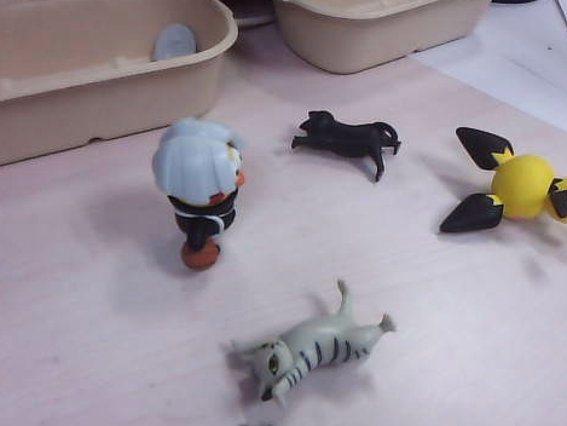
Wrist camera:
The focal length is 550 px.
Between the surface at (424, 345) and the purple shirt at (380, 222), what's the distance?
purple shirt not visible
the depth at the striped tiger?
7.8 in
Say whether the surface at (33, 73) is located less than 6 in from the camera that shot this. True or false?
false
